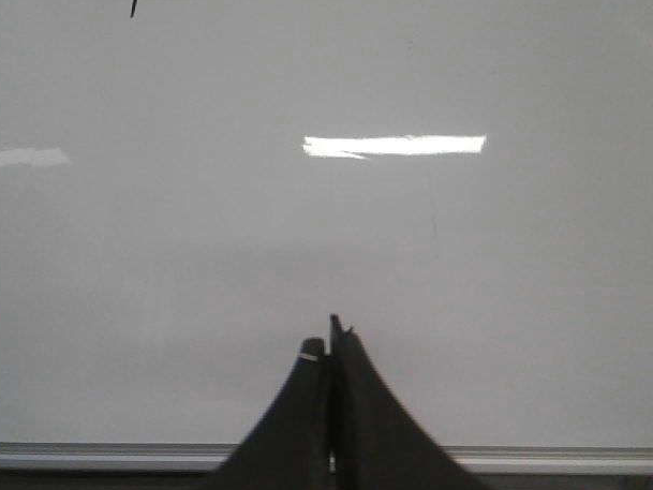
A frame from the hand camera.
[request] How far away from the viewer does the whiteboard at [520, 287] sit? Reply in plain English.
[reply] The whiteboard at [520, 287] is at a depth of 35 cm.
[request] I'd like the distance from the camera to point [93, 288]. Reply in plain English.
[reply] Measured from the camera, point [93, 288] is 36 cm away.
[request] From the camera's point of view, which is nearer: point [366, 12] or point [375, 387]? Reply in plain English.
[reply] Between point [366, 12] and point [375, 387], the one that comes first in depth is point [375, 387].
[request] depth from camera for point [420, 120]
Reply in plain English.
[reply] The distance from the camera to point [420, 120] is 34 cm.
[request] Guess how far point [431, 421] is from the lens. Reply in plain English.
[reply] Along the camera's viewing axis, point [431, 421] is 37 cm out.
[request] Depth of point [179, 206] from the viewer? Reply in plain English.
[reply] In this image, the depth of point [179, 206] is roughly 36 cm.
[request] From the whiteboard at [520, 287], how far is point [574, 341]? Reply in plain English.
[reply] The direct distance between the whiteboard at [520, 287] and point [574, 341] works out to 5 cm.
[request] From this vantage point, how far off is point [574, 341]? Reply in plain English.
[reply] In this image, the depth of point [574, 341] is roughly 36 cm.
